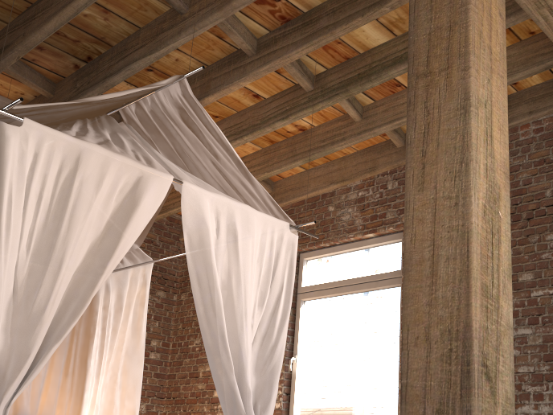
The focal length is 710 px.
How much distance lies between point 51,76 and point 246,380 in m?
3.07

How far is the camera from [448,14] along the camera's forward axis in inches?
107

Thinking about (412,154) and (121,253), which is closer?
(412,154)

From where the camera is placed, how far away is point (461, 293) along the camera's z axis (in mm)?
2287

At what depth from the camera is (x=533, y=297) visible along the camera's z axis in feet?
16.0

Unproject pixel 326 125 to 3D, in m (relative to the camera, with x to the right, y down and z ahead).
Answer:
(0.42, -0.69, 6.01)

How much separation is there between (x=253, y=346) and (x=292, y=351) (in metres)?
2.69

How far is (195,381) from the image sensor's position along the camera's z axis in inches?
285

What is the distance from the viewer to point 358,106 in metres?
5.68

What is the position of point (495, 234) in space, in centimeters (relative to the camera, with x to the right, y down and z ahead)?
(78, 9, 245)

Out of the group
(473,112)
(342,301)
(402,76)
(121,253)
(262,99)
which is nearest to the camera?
(473,112)

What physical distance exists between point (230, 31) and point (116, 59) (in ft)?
2.87

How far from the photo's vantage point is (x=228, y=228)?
12.7 ft

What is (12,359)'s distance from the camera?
296 centimetres

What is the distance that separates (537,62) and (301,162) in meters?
2.20

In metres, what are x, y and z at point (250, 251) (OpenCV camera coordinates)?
(-0.14, 0.24, 3.91)

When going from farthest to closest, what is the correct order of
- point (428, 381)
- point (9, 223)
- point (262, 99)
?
point (262, 99)
point (9, 223)
point (428, 381)

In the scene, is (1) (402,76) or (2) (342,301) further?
(2) (342,301)

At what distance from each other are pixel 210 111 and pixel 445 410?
4.17m

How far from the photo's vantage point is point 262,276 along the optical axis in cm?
402

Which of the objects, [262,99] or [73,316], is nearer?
[73,316]

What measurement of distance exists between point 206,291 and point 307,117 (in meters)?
2.65

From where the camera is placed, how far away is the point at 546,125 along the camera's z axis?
522 centimetres
